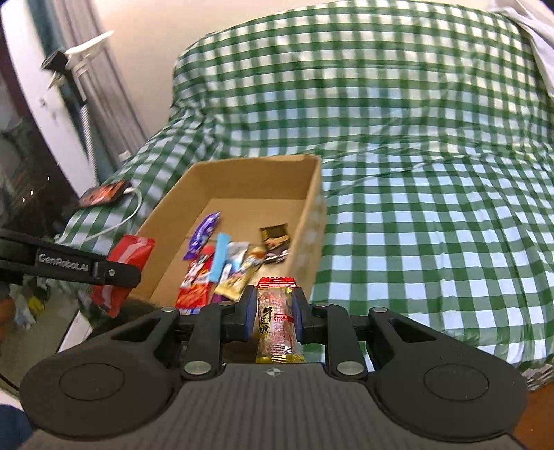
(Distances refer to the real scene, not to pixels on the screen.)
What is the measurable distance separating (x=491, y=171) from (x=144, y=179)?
85.3cm

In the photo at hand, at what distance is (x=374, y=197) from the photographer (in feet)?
1.72

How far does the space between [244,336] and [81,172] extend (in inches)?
51.64

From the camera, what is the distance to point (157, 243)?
0.45 meters

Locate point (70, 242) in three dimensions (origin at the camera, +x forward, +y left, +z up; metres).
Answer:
(0.387, 0.396, -0.023)

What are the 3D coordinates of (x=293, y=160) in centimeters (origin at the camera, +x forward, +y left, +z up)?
(47.1, -3.5, 13.1)

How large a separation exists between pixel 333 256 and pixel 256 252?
0.436 ft

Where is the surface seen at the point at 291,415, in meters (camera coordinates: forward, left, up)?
(0.042, -0.003, -0.036)

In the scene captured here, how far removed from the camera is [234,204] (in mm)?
572

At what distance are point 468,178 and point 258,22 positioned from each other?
0.72 metres

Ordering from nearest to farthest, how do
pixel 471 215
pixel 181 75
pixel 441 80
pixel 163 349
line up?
pixel 163 349
pixel 471 215
pixel 441 80
pixel 181 75

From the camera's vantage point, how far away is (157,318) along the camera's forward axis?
0.267 feet

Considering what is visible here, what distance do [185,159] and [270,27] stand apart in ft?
1.52

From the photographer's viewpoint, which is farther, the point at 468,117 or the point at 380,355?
the point at 468,117

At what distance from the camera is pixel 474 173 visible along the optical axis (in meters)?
0.49

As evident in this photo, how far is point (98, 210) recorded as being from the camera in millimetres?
451

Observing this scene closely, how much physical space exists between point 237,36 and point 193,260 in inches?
25.89

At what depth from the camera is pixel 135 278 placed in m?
0.19

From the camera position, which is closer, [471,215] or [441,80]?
[471,215]

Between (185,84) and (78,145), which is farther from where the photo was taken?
(78,145)

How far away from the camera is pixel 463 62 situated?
1.526ft

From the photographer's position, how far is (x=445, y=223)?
0.42 meters

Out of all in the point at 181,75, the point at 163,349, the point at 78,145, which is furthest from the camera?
the point at 78,145
